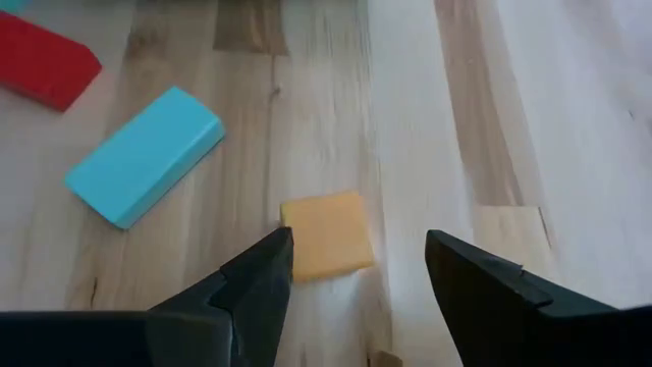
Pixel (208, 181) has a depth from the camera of 15 cm.
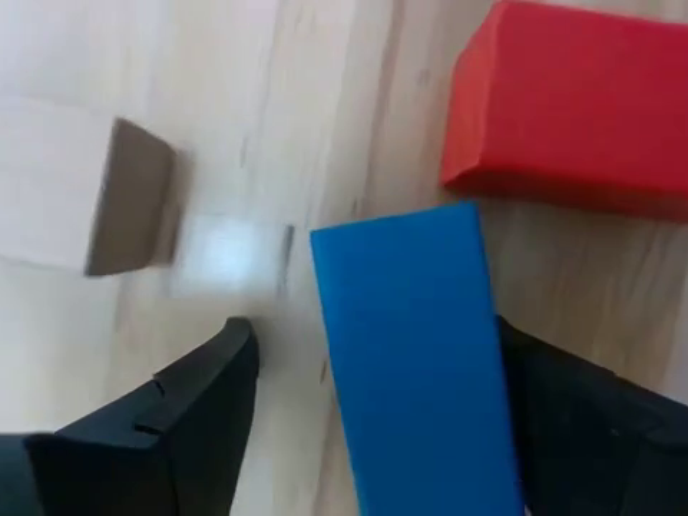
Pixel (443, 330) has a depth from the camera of 8 cm.
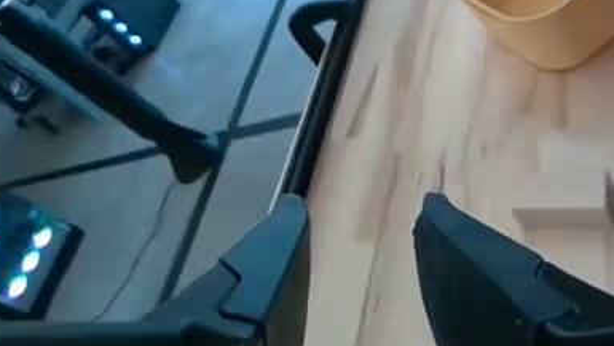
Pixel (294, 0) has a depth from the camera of 270 cm.
